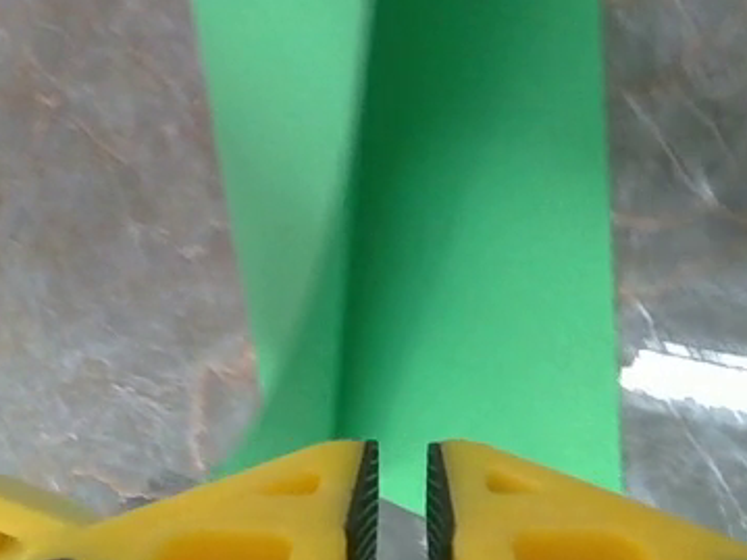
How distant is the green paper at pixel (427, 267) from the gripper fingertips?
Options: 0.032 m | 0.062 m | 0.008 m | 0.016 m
0.062 m

